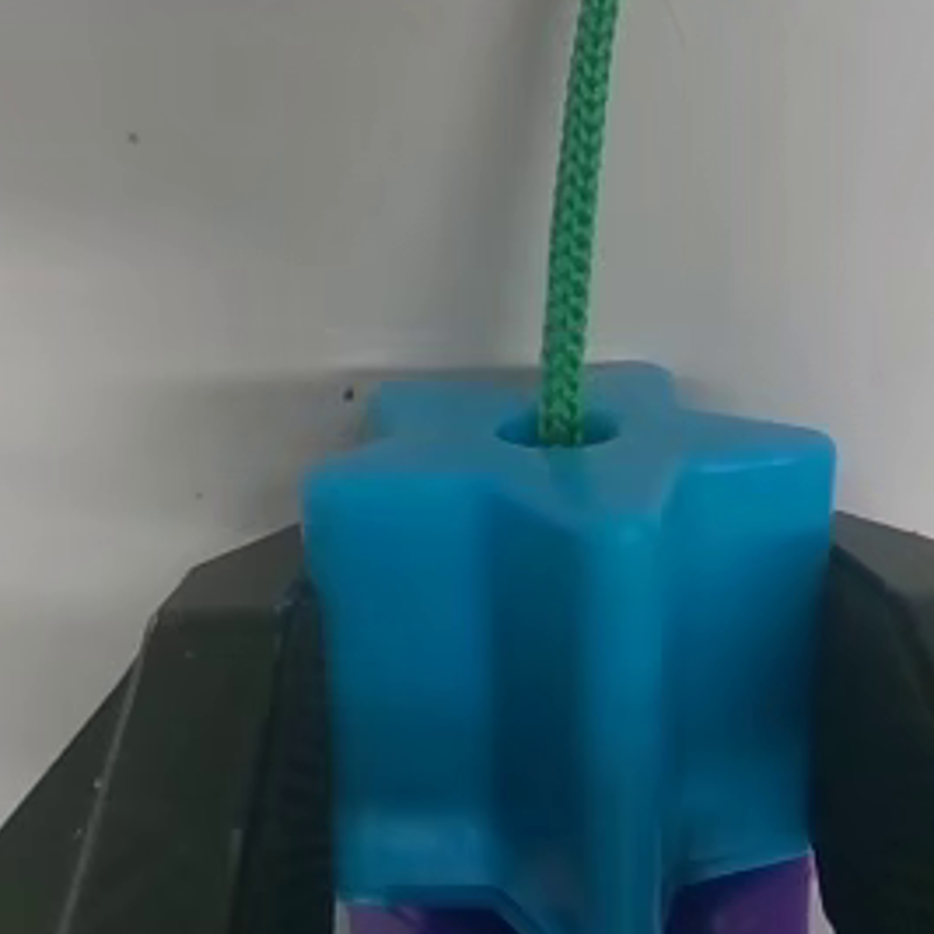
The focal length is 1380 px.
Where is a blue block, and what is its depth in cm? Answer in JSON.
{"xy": [564, 631], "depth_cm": 7.6}
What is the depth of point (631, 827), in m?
0.08
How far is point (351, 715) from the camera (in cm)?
8.6
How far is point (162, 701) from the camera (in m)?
0.07
